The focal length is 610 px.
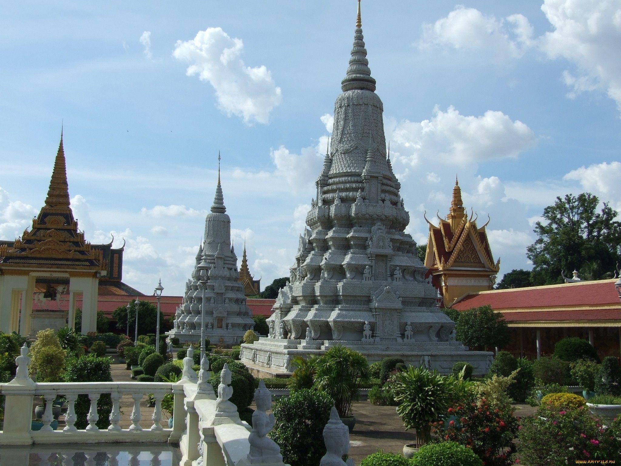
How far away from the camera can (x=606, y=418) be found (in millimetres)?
10078

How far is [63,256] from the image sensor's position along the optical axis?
3925cm

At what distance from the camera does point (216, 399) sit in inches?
315

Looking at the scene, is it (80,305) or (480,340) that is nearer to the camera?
(480,340)

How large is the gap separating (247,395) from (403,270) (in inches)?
687

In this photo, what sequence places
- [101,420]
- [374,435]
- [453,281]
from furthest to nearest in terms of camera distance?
[453,281]
[374,435]
[101,420]

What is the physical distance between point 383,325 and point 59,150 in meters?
29.1

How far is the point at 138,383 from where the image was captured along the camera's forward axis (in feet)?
34.0

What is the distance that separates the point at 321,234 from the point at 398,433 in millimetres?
17000

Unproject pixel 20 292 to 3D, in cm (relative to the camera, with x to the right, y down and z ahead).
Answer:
(-1941, 394, 4059)

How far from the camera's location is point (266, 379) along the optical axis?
22344mm

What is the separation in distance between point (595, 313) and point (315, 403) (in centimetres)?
2299

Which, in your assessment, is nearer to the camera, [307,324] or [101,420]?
[101,420]

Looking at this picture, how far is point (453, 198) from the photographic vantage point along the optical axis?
50469mm

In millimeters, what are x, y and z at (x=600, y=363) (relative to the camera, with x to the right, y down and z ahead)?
(13183, 5947, 27594)

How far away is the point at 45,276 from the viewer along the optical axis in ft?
136

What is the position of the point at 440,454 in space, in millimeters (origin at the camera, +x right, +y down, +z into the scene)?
(1715, 2926, 8031)

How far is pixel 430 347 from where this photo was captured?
26531 millimetres

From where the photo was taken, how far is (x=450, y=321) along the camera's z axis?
1103 inches

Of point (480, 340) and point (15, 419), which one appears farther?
point (480, 340)

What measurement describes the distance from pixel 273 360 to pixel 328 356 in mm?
12732

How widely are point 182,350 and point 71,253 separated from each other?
12.5 metres

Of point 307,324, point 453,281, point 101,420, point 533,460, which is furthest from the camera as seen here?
point 453,281
